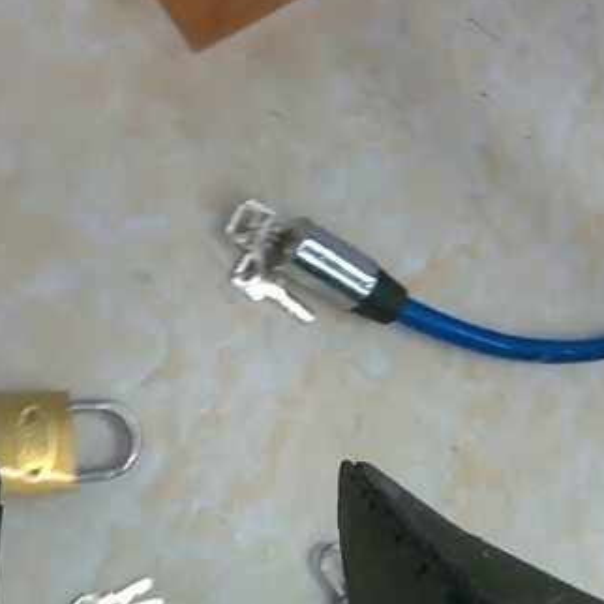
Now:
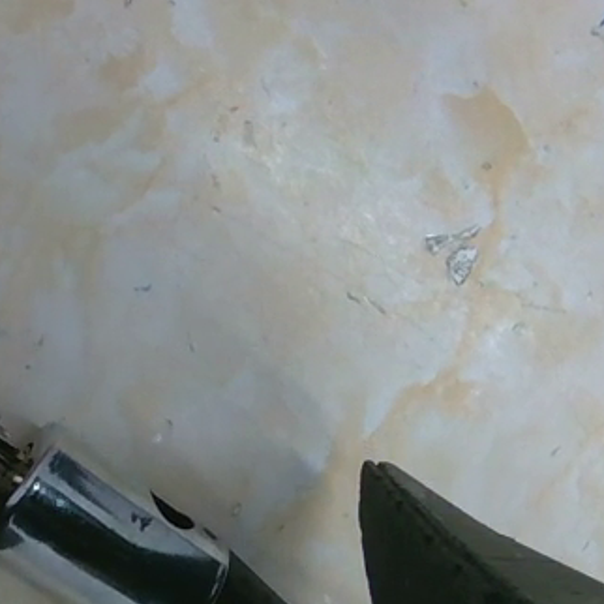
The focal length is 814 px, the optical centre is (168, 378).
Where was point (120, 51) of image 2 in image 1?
[370, 88]
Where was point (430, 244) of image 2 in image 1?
[468, 192]
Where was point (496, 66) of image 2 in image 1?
[491, 138]
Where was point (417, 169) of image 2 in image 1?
[464, 164]
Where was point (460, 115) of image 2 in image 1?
[479, 151]
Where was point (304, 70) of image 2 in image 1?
[429, 116]
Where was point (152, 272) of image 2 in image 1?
[373, 167]
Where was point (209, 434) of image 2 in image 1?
[387, 234]
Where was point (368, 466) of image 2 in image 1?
on the gripper
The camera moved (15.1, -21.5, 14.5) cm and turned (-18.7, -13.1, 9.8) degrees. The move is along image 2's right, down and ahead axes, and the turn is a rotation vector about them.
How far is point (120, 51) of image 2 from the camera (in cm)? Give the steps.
Match in image 1: (370, 88)
Lens distortion: small
Corrected for the turn = (370, 88) rotated by (18.7, 13.1, -9.8) degrees = (557, -377)
Disparity in x = 557 - 120 = 437 px
Pixels from centre = 557 - 168 = 389 px
Depth = (focal length × move right - pixels from centre × move ahead) / disparity = (814 × 15.1 - 389 × 14.5) / 437 = (12291.4 - 5640.5) / 437 = 6650.9 / 437 = 15.2 cm
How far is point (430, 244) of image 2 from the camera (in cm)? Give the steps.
Match in image 1: (468, 192)
Lens distortion: small
Corrected for the turn = (468, 192) rotated by (18.7, 13.1, -9.8) degrees = (704, -259)
Disparity in y = -259 - 244 = -503 px
Pixels from centre = -259 - 378 = -637 px
Depth = (focal length × move down - pixels from centre × move ahead) / disparity = (814 × (-21.5) - (-637) × 14.5) / (-503) = (-17501 - (-9236.5)) / (-503) = -8264.5 / (-503) = 16.4 cm
